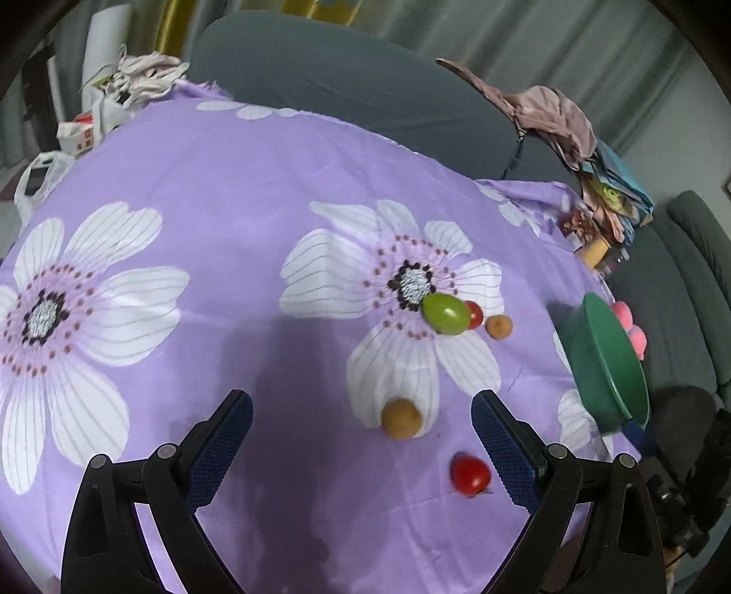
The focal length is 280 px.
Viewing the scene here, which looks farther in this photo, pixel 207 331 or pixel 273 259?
pixel 273 259

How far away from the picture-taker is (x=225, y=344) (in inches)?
6.15

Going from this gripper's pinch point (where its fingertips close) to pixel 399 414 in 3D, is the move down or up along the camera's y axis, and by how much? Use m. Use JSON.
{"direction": "down", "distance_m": 0.029}

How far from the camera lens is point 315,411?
0.496 ft

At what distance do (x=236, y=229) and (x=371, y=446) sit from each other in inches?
7.80

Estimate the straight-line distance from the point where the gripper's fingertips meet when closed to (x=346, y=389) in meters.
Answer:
0.037

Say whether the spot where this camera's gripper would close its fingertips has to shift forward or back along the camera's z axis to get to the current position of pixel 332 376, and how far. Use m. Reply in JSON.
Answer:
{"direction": "forward", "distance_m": 0.031}

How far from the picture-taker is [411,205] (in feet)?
1.095

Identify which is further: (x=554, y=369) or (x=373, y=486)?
(x=554, y=369)

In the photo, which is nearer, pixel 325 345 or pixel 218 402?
pixel 218 402

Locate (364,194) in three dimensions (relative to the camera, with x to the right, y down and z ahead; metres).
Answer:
(0.000, -0.127, 0.285)

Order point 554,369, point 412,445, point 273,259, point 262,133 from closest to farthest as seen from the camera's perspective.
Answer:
point 412,445, point 273,259, point 554,369, point 262,133

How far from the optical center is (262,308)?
175 mm

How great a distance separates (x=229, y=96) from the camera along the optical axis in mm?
375

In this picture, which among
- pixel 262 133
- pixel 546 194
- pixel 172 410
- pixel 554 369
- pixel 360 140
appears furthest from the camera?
pixel 546 194

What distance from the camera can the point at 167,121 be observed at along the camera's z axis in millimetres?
260

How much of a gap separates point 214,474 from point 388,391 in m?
0.139

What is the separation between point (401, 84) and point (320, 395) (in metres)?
0.585

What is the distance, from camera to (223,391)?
14.2 centimetres

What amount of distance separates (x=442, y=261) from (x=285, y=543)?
263 mm

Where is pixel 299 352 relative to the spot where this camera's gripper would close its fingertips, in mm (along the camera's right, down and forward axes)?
(-37, -12, 31)

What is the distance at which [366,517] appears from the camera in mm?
132

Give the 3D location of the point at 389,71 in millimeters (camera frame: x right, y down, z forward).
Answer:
(50, -482, 409)

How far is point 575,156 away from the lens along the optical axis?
0.494 meters

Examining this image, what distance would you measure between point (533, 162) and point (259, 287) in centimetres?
72.1

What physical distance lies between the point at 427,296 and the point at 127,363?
0.234 metres

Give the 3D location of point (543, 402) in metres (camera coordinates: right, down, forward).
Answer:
(0.183, 0.091, 0.234)
